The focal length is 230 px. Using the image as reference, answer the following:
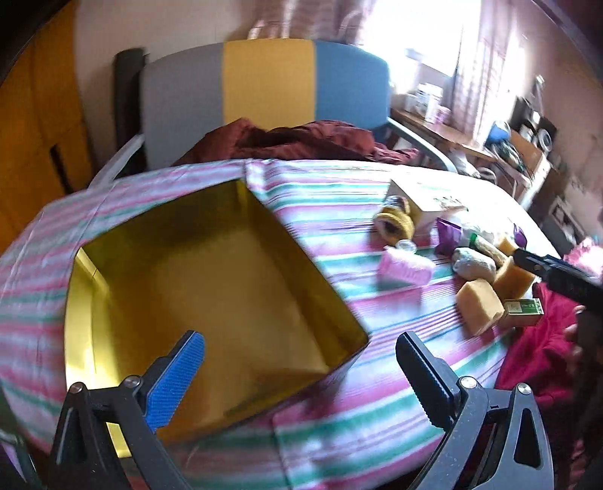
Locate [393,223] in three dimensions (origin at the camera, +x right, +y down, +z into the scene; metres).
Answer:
(0.130, -0.056, 0.302)

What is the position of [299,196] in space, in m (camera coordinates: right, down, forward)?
(-0.002, -0.111, 0.376)

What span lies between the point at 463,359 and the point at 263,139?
2.105ft

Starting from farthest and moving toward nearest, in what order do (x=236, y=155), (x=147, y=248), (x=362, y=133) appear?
(x=362, y=133), (x=236, y=155), (x=147, y=248)

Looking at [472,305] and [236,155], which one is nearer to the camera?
[472,305]

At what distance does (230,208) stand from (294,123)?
0.733 metres

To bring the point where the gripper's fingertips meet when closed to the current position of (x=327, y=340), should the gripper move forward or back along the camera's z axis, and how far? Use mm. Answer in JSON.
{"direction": "forward", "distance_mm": 90}

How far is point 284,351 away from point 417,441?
0.163 meters

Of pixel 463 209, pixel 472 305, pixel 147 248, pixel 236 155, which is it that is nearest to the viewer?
pixel 472 305

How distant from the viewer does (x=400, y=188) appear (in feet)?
1.140

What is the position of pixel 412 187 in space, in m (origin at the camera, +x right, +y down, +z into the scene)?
(0.194, -0.131, 0.350)

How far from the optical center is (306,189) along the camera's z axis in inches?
15.53

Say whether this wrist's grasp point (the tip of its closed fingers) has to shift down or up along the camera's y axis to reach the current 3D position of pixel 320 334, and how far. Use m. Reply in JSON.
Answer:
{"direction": "down", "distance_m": 0.037}

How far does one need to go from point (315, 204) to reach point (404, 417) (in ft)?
1.051

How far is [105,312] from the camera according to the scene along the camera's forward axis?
8.41 inches

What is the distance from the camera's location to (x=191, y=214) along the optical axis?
0.302 m

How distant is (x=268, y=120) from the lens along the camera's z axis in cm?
82.0

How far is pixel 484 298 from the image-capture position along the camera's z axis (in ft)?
0.721

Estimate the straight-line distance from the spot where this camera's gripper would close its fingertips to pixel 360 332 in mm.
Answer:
70

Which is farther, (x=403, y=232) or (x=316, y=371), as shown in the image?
(x=403, y=232)

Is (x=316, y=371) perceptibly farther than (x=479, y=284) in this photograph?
No

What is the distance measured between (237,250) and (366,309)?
173 millimetres

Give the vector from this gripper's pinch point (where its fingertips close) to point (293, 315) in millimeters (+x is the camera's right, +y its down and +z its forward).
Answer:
(-6, 19, 107)

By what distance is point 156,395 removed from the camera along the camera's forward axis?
0.061 m

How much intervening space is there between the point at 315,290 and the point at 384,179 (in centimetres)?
35.2

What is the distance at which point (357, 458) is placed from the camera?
5.67 inches

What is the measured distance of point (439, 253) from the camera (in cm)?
32.1
